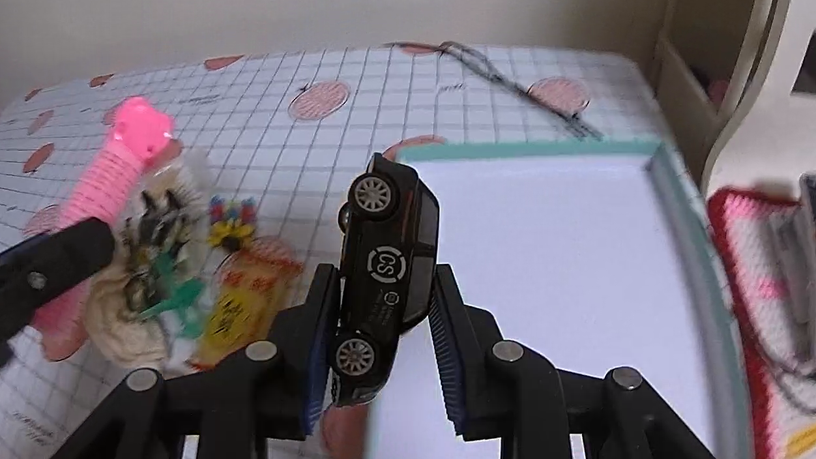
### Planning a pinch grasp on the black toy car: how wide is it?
2.4 cm.

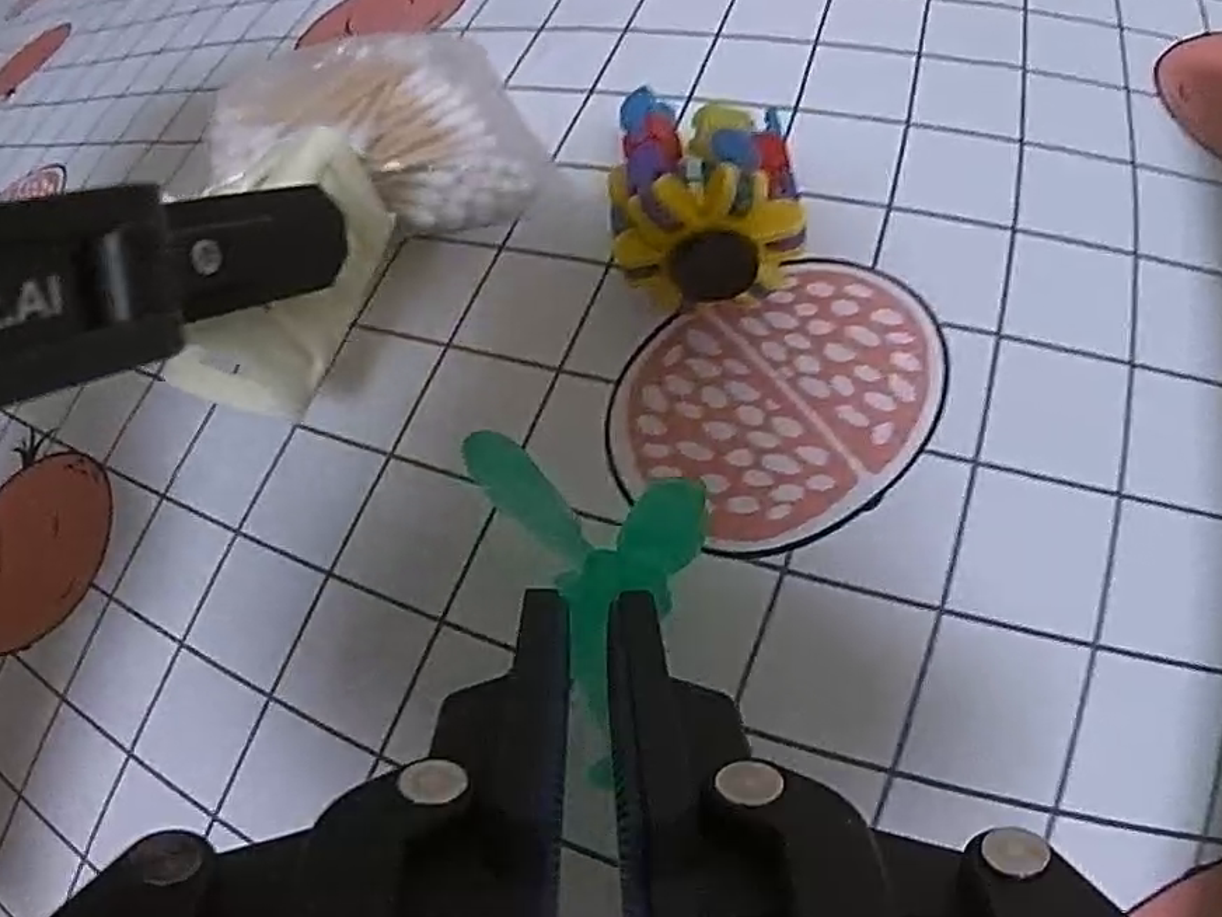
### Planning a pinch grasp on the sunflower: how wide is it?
2.6 cm.

